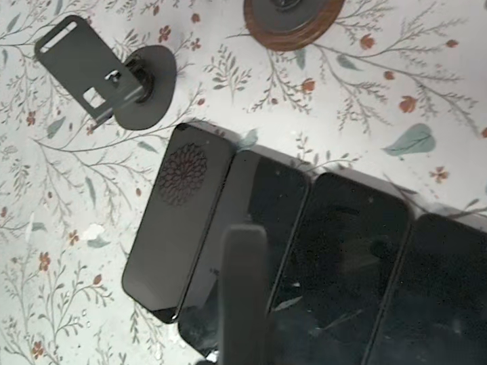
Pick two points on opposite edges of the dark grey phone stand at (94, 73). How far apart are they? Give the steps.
Actual size ≈ 12.3 cm
Opposite edges: (34, 52), (171, 100)
Size in the image = √((171 − 34)² + (100 − 52)²) = 145 px
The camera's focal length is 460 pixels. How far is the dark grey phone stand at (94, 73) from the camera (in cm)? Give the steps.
Distance = focal length × actual size ÷ size in the image = 460 × 12.3 ÷ 145 = 39.0 cm
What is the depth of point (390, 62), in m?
0.325
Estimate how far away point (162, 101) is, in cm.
43.2
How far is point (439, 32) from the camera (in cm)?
31.1
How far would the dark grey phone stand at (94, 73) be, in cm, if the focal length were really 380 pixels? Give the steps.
Distance = focal length × actual size ÷ size in the image = 380 × 12.3 ÷ 145 = 32.2 cm
